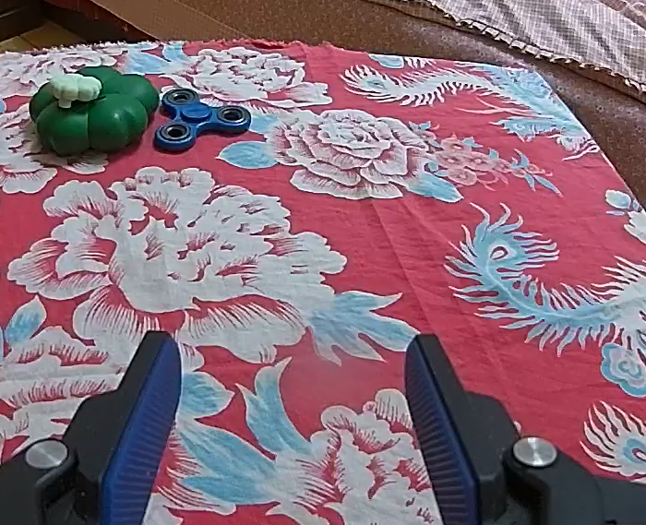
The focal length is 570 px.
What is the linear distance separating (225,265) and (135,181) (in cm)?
9.4

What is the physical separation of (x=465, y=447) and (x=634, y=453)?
0.228 metres

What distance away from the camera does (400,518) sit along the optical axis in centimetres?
22.5

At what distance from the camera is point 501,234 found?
35.7cm

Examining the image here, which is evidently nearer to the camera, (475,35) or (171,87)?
(171,87)

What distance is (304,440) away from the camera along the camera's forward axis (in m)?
0.246

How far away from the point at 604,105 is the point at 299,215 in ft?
2.144

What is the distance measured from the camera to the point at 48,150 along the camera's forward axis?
356 millimetres

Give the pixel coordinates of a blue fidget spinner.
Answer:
(206, 123)

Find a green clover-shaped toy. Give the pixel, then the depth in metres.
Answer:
(90, 121), 0.347 metres

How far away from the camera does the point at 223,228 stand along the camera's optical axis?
0.330 m

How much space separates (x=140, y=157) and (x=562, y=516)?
35.2 cm

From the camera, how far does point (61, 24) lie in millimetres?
1574

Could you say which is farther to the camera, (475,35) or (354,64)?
(475,35)

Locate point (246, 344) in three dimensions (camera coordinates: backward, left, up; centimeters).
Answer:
(-27.7, 3.7, -4.1)

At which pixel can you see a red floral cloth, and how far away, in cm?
[270,273], 31.1 cm

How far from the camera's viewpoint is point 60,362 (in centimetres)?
25.2

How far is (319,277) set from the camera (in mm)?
313

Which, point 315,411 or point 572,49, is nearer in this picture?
point 315,411

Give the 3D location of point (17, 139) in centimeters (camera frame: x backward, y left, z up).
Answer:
(-36.1, 22.1, 8.5)
